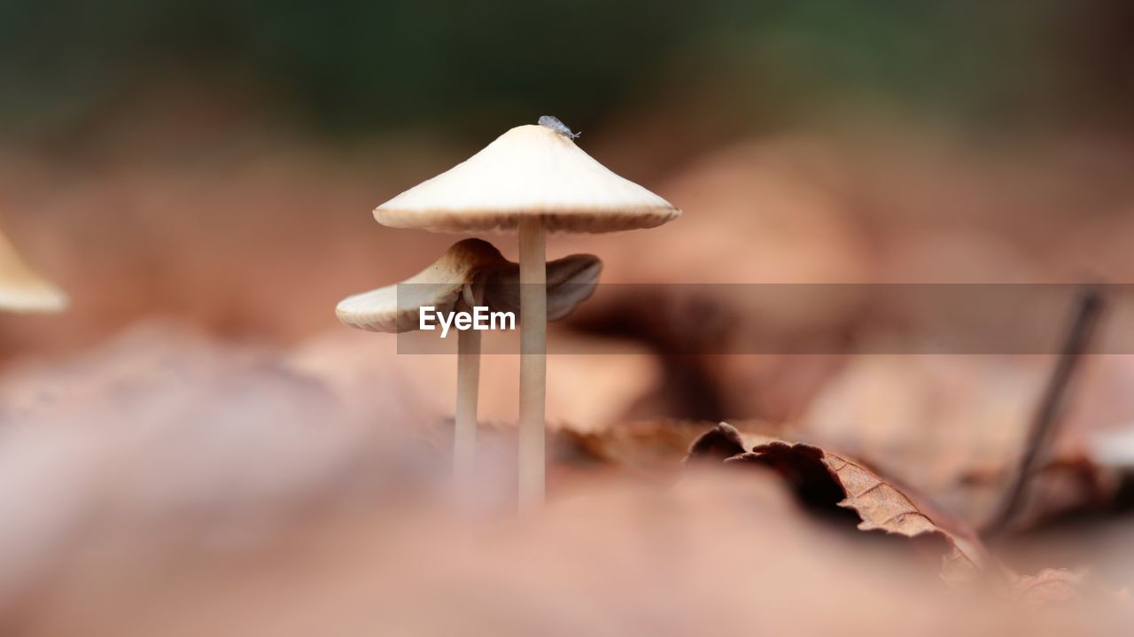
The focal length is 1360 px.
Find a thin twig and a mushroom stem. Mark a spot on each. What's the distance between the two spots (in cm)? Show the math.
Thin twig: pixel (1050, 407), depth ≈ 14.1 cm
Mushroom stem: pixel (531, 360), depth ≈ 13.2 cm
Gap in the image plane ≈ 5.4 cm
Depth gap = 14.1 - 13.2 = 0.9 cm
Straight-line distance = sqrt(gap in the image plane^2 + depth gap^2) = sqrt(5.4^2 + 0.9^2) = 5.5 cm
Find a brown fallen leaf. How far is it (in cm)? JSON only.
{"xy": [849, 493], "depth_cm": 12.3}
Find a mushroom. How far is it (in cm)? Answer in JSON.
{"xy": [527, 206], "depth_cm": 12.0}
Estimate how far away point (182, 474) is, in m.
0.113
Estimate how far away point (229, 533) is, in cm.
10.6
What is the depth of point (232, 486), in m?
0.113
